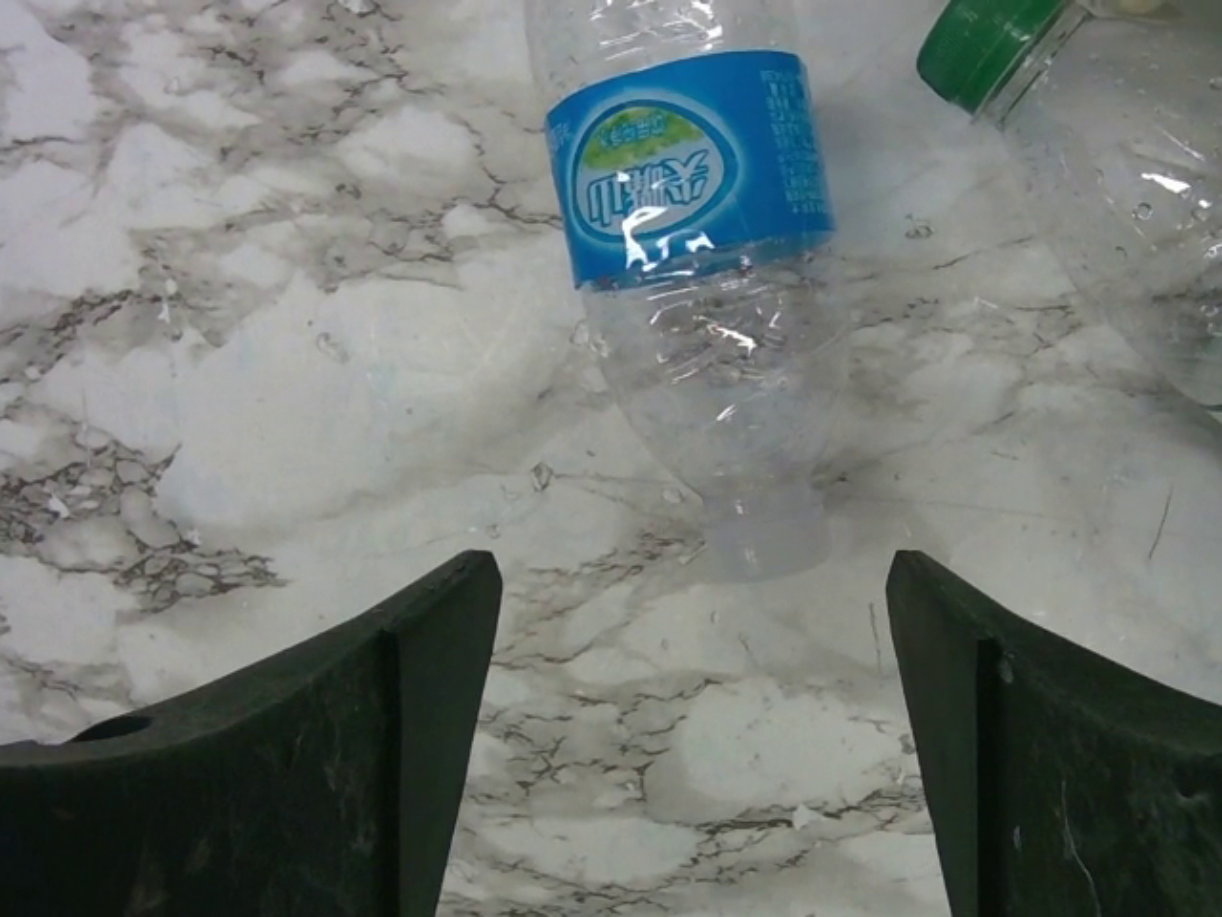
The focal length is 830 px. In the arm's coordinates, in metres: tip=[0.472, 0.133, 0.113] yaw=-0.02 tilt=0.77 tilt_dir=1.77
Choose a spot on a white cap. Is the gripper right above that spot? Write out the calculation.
White cap: pixel (768, 533)
Where the gripper would land: (753, 498)
Offset right in the picture ~ 0.003 m
Offset up in the picture ~ -0.010 m
Picture right, in the arm's axes = (cos(yaw), sin(yaw)) = (cos(-0.02), sin(-0.02)) = (1.000, -0.020)
Picture up, in the arm's axes = (-sin(yaw), cos(yaw)) = (0.020, 1.000)
Move = offset right * picture right + offset up * picture up = 0.003 * (1.000, -0.020) + (-0.010) * (0.020, 1.000) = (0.003, -0.010) m
New position = tip + move = (0.472, 0.133) + (0.003, -0.010) = (0.475, 0.123) m
Length of the move = sqrt(0.003**2 + (-0.010)**2) = 0.010 m
Lined up (within 0.02 m)? 0.010 < 0.02, so yes
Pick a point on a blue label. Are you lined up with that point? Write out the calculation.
Blue label: pixel (688, 172)
Where the gripper would land: (753, 498)
Offset right in the picture ~ -0.007 m
Offset up in the picture ~ 0.076 m
Picture right, in the arm's axes = (cos(yaw), sin(yaw)) = (cos(-0.02), sin(-0.02)) = (1.000, -0.020)
Picture up, in the arm's axes = (-sin(yaw), cos(yaw)) = (0.020, 1.000)
Move = offset right * picture right + offset up * picture up = -0.007 * (1.000, -0.020) + 0.076 * (0.020, 1.000) = (-0.005, 0.076) m
New position = tip + move = (0.472, 0.133) + (-0.005, 0.076) = (0.467, 0.209) m
Length of the move = sqrt((-0.005)**2 + 0.076**2) = 0.076 m
Lined up (within 0.02 m)? 0.076 >= 0.02, so no
